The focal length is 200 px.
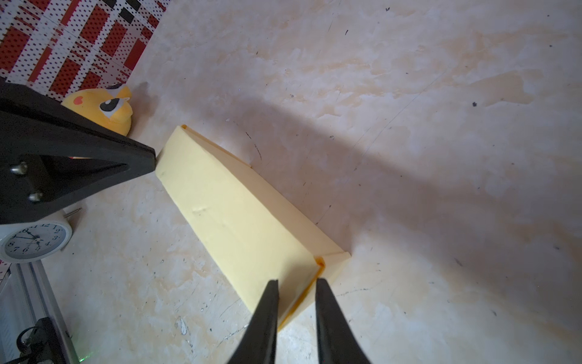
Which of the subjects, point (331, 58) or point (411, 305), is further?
point (331, 58)

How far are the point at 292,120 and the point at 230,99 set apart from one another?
0.113m

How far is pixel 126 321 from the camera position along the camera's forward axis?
10.84 inches

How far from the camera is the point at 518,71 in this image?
172 mm

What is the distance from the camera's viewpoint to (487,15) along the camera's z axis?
191mm

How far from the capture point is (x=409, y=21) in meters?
0.221

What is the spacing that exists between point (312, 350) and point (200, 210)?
0.154 m

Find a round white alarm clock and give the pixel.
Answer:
(35,241)

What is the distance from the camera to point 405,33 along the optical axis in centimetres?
21.9

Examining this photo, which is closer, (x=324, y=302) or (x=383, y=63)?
(x=324, y=302)

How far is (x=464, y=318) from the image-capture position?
149mm

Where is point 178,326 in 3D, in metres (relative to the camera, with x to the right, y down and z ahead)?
(-0.136, 0.164, 0.242)

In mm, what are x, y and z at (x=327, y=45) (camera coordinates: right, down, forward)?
(43, -156, 255)

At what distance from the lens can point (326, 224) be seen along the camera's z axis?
0.203 m

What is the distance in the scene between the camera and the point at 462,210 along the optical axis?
6.47 inches

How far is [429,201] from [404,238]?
3.6 centimetres

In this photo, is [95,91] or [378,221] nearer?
[378,221]

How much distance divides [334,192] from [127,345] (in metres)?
0.325
